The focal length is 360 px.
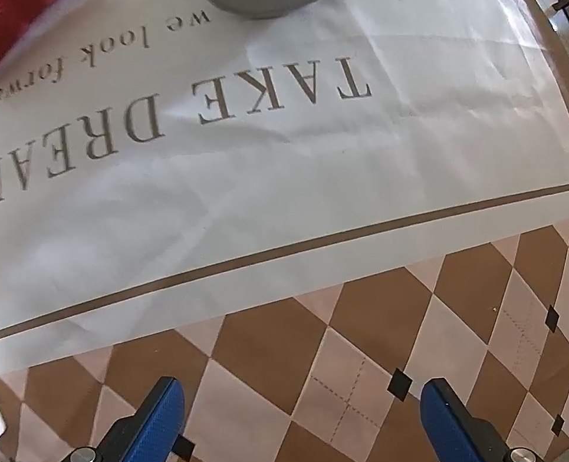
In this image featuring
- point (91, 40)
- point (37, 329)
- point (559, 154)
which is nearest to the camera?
point (37, 329)

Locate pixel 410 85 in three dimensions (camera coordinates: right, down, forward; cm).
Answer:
(7.5, -9.2, 20.2)

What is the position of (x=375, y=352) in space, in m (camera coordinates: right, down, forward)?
(0.047, 0.063, 0.178)

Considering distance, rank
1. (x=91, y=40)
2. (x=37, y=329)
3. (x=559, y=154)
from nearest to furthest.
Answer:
(x=37, y=329)
(x=91, y=40)
(x=559, y=154)

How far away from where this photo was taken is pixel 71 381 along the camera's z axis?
0.16 meters

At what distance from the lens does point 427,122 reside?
0.653 feet

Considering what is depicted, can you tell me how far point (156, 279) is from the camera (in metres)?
0.17

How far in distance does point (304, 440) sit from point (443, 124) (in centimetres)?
19.9

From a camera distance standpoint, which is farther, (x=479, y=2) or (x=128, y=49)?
(x=479, y=2)

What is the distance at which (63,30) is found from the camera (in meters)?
0.19

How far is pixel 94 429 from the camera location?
15.8cm

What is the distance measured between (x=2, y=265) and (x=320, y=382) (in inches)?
7.62

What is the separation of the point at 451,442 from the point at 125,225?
0.17m

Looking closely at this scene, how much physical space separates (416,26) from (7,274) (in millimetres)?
297

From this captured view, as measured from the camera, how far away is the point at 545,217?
0.20m

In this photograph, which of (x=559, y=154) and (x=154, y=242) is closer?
(x=154, y=242)

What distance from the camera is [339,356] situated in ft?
0.58

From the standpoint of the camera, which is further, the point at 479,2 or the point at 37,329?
the point at 479,2

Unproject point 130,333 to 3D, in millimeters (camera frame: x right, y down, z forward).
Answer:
(-79, 49, 168)

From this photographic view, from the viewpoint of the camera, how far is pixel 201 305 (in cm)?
17.3

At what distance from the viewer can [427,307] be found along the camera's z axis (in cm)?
18.4

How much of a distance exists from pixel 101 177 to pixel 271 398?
5.76 inches
